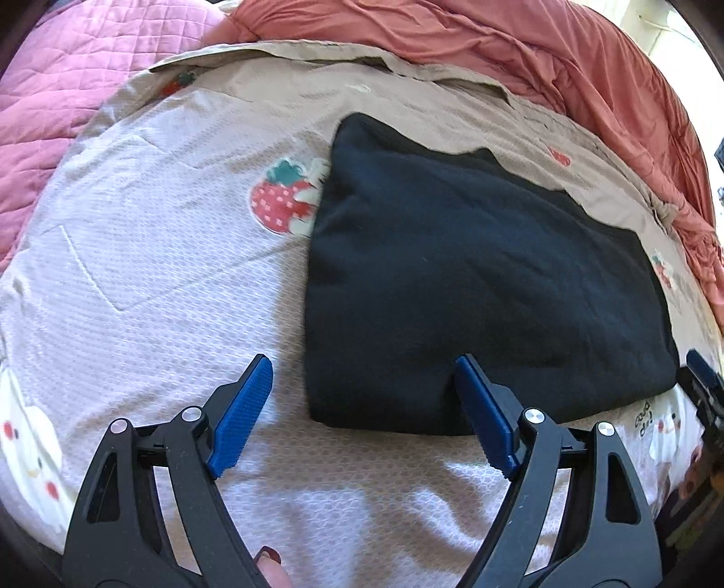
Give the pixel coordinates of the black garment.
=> <475, 281>
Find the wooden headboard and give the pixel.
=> I can't spot any wooden headboard.
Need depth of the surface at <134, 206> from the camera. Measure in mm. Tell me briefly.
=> The surface at <134, 206> sits about 155 mm away.
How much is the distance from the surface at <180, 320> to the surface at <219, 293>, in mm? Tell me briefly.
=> Just about 27 mm.
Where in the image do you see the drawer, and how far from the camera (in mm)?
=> No drawer in view, so I can't say.
